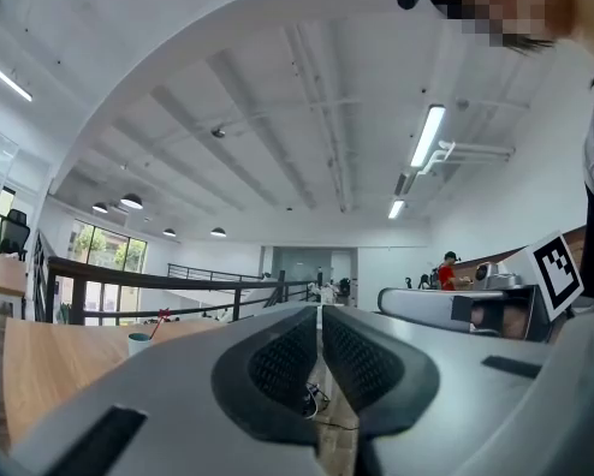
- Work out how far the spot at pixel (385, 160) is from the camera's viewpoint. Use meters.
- Roughly 3.413 meters
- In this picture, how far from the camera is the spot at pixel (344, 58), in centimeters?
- Roughly 154.6 centimeters
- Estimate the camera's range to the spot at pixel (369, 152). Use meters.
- Roughly 3.258 meters
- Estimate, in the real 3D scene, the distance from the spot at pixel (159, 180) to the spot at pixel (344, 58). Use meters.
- Roughly 6.383 meters
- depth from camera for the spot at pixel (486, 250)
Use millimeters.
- Roughly 2719 millimeters
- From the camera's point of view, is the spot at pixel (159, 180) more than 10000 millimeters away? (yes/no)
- No
